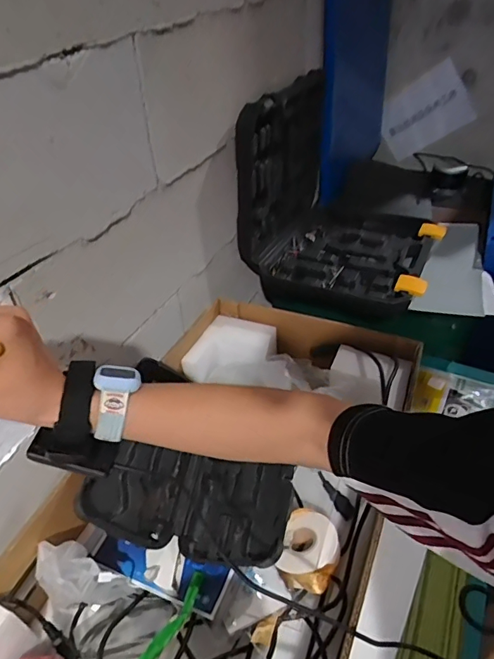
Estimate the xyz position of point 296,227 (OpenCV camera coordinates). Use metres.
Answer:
(0.135, -0.278, 1.273)

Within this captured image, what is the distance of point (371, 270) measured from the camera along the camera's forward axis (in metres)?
1.055

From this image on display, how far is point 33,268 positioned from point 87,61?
9.84 inches

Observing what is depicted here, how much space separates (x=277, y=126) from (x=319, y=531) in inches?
31.52

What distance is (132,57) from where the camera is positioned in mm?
625

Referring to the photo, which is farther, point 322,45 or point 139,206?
point 322,45

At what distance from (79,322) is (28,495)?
0.819 ft

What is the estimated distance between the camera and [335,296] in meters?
0.995

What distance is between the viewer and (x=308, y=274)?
104.8cm

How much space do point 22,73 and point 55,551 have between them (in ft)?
1.738

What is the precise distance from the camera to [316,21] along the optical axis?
48.44 inches

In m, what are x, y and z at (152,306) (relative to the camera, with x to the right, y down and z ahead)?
(-0.161, -0.040, 0.802)

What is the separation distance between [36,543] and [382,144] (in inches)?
84.76

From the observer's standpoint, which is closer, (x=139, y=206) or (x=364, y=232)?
(x=139, y=206)

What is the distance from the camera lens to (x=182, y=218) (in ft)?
2.681

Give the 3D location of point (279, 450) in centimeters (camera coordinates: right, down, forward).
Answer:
(2.7, 10.2, 39.4)

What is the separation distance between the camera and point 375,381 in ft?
2.369

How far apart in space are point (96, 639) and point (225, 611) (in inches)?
6.43

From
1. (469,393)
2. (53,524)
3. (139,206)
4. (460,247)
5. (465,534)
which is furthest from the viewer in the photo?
(460,247)

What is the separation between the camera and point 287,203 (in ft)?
3.987

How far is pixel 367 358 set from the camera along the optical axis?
0.769 metres

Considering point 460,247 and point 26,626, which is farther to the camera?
point 460,247

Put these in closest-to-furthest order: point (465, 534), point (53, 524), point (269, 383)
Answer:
point (465, 534) < point (53, 524) < point (269, 383)
